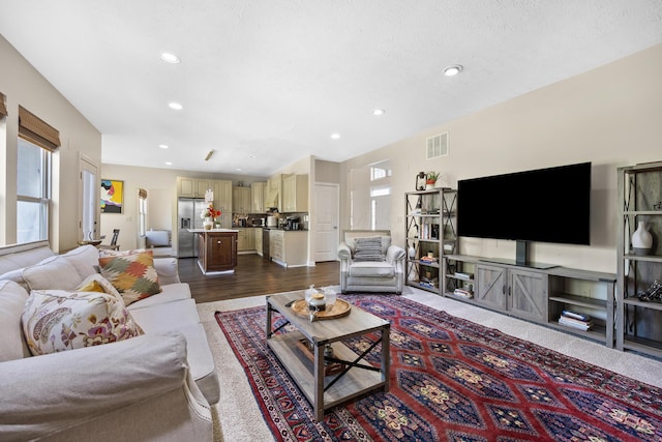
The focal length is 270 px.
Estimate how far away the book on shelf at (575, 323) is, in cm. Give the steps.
Edges: (558, 319), (591, 327)
Actual span: about 32.5 cm
Span in the image = sqrt((591 - 558)^2 + (327 - 319)^2) = 34 px
Distance from the camera = focal length * actual span / span in the image = 270 * 32.5 / 34 = 258.1 cm
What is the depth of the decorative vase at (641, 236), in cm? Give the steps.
Edges: (642, 220), (642, 255)
Actual span: about 29.5 cm
Span in the image = 255 - 220 = 35 px
Distance from the camera = focal length * actual span / span in the image = 270 * 29.5 / 35 = 227.6 cm
